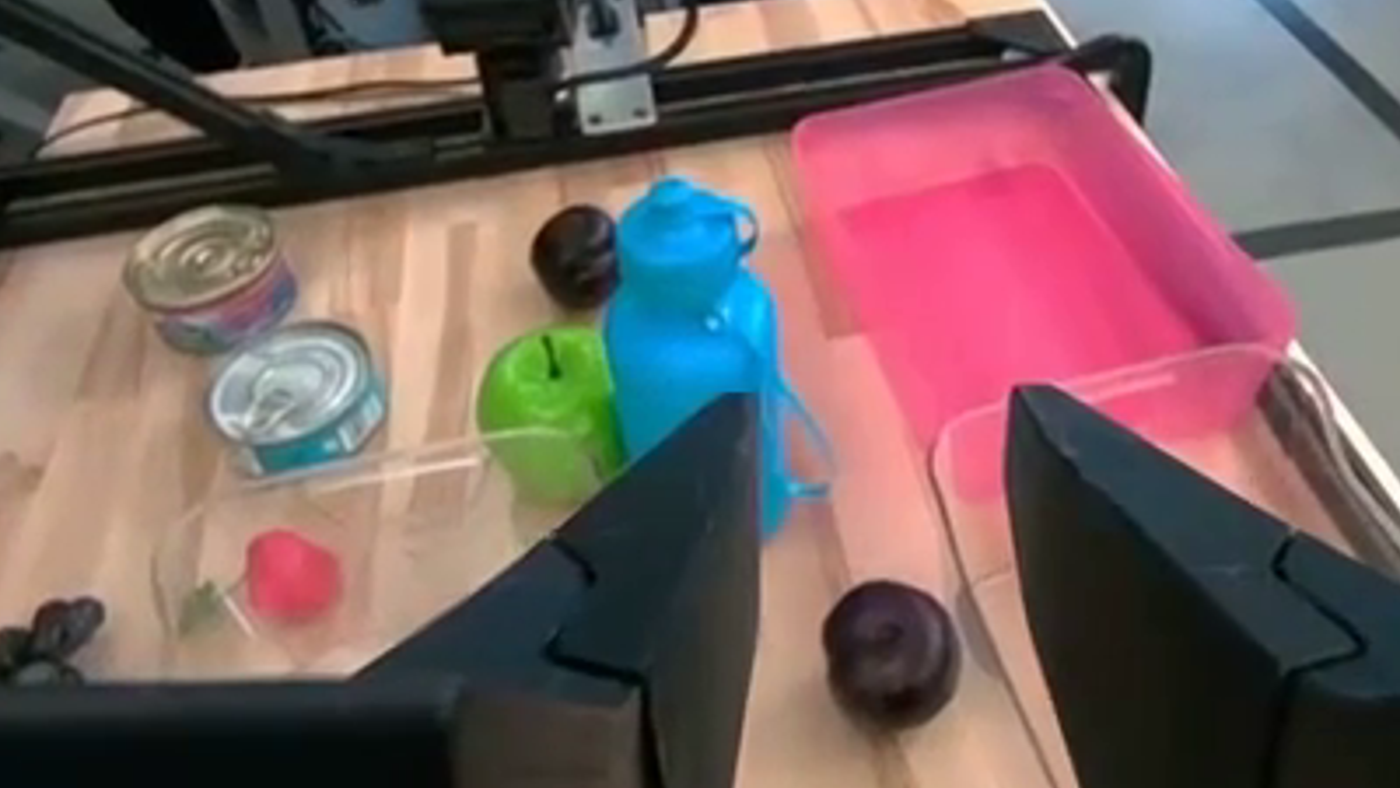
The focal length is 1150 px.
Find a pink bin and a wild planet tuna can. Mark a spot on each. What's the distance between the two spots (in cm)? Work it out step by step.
Pink bin: at (1027, 253), depth ≈ 68.5 cm
Wild planet tuna can: at (211, 281), depth ≈ 63.4 cm
Gap across the image ≈ 46.5 cm
Depth gap = 68.5 - 63.4 = 5.1 cm
Straight-line distance = sqrt(gap across the image^2 + depth gap^2) = sqrt(46.5^2 + 5.1^2) = 46.8 cm
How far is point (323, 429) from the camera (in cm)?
56.6
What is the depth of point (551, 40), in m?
0.728
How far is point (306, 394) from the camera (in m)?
0.572
